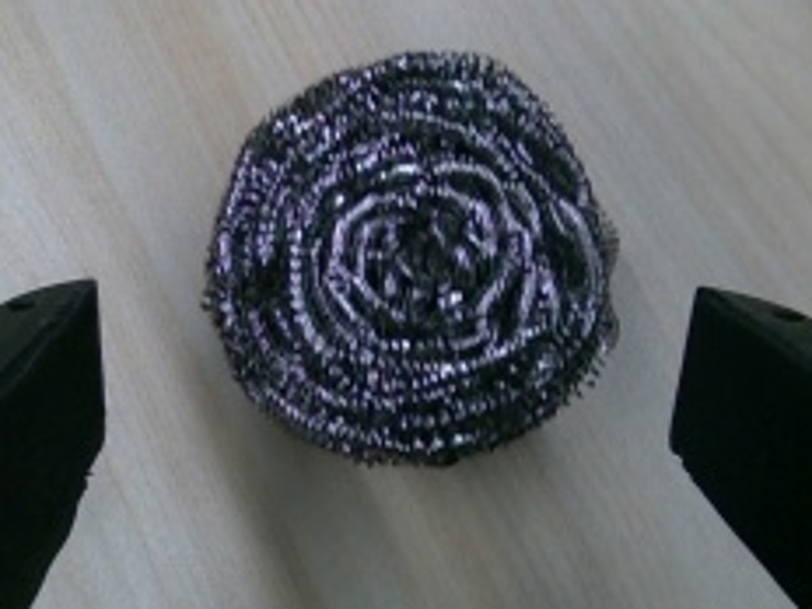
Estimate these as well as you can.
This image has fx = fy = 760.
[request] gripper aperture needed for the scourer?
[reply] 5.3 cm
